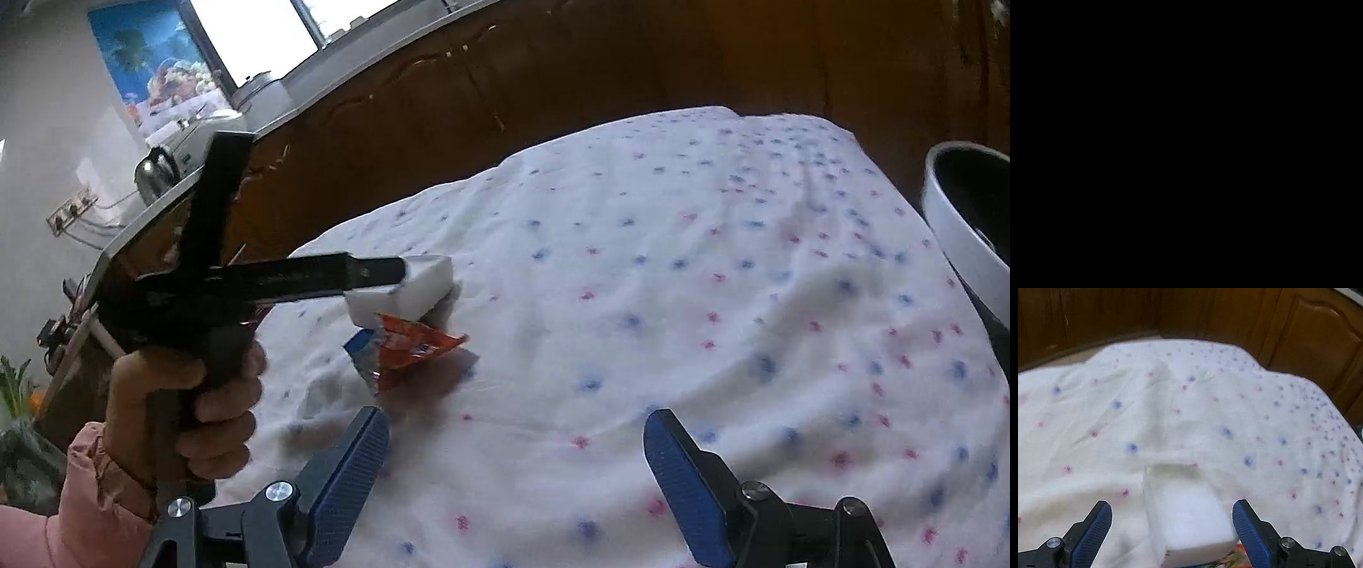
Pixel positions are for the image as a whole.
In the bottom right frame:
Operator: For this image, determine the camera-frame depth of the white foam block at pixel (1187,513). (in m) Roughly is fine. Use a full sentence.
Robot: The white foam block at pixel (1187,513) is at a depth of 0.12m.
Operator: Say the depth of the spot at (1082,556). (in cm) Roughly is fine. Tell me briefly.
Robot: From the lens, the spot at (1082,556) is about 6cm away.
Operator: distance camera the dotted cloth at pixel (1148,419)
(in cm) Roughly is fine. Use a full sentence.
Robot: The distance from the camera to the dotted cloth at pixel (1148,419) is 22cm.
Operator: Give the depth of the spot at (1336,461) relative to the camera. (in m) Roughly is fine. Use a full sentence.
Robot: From the viewpoint of this photo, the spot at (1336,461) is 0.24m away.
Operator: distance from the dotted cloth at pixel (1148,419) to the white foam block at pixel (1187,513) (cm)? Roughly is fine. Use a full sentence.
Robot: From the dotted cloth at pixel (1148,419) to the white foam block at pixel (1187,513) it is 13cm.
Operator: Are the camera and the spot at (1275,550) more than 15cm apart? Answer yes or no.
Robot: No
